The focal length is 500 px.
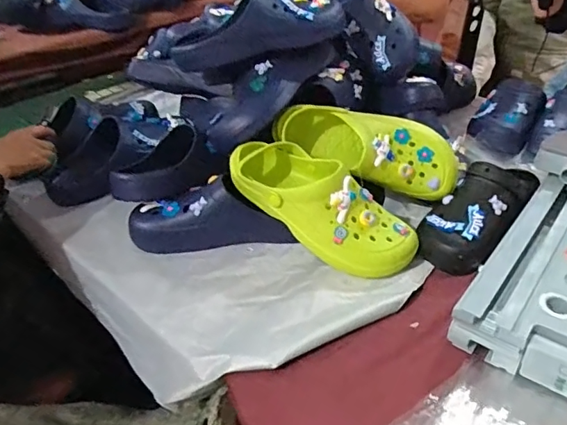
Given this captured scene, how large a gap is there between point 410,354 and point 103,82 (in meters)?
1.157

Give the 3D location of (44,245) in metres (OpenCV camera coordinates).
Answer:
(-0.402, 0.056, 0.888)

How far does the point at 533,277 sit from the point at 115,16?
4.244 ft

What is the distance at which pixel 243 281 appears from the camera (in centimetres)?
72.1

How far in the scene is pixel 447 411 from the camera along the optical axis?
1.682 feet

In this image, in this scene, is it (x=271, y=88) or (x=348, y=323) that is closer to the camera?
(x=348, y=323)

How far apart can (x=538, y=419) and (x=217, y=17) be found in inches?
39.58

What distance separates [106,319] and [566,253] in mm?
669

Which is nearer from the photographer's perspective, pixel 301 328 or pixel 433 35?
pixel 301 328

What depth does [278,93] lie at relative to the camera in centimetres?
83.2

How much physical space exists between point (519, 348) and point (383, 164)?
0.350 meters

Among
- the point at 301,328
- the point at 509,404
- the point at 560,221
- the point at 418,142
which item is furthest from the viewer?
the point at 418,142

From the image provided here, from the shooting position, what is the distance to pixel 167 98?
1.259 metres

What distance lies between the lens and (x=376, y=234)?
70.5 centimetres

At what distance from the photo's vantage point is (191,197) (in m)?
0.779

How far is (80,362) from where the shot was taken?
3.133 feet

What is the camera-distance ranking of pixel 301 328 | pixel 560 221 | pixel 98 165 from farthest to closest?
pixel 98 165, pixel 560 221, pixel 301 328

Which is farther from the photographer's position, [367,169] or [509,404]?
[367,169]

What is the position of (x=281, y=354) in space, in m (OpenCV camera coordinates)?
(0.000, 0.168, 0.599)

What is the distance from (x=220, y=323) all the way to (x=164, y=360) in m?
0.101

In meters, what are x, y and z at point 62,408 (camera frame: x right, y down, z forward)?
(-0.357, 0.320, 0.854)

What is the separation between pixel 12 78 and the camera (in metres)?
1.274

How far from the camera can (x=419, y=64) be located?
3.359 ft
